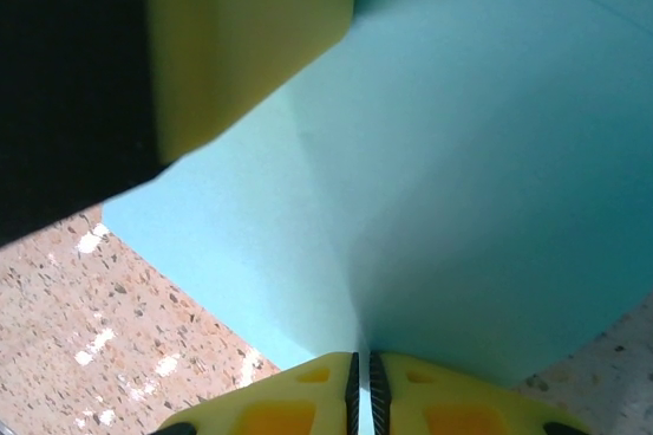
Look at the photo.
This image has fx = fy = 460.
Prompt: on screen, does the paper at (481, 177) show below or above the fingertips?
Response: above

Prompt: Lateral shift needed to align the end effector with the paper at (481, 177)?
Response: right 17 mm

